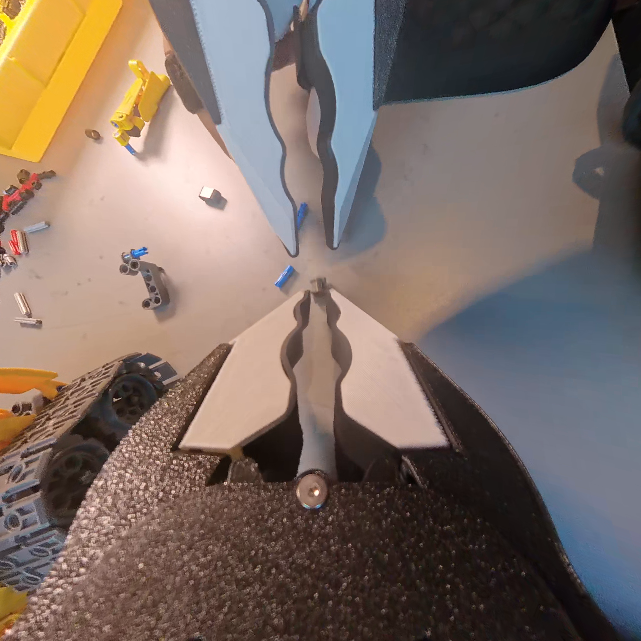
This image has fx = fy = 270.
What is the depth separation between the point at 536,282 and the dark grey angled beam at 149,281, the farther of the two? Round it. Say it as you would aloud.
five centimetres

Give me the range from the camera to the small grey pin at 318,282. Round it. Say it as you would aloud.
sixteen centimetres

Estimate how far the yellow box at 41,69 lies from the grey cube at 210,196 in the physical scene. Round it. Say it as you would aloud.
twenty centimetres

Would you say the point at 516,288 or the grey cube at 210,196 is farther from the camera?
the grey cube at 210,196

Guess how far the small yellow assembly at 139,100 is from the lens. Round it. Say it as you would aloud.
twenty-one centimetres

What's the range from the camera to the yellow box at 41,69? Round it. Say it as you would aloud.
twenty-two centimetres

